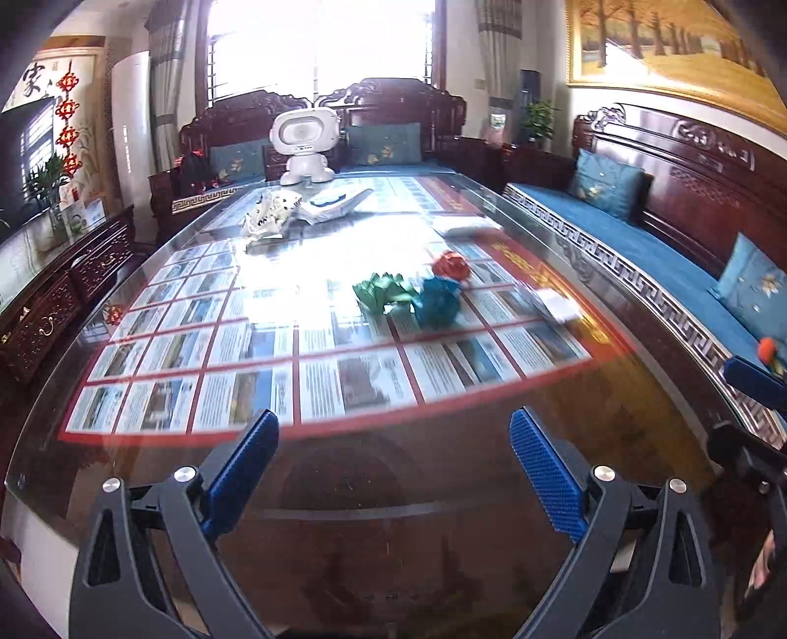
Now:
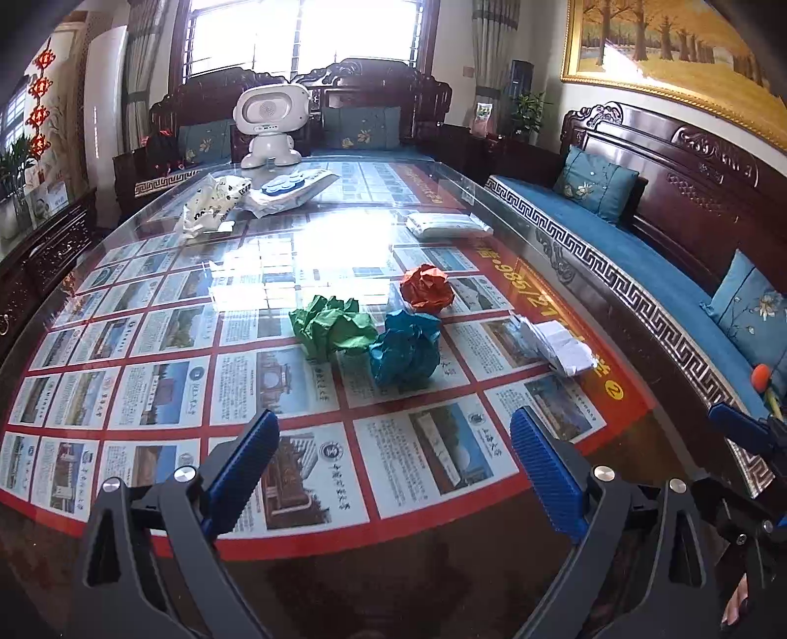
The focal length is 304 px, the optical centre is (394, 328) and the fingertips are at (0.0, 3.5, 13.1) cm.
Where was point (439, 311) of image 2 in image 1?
[460, 280]
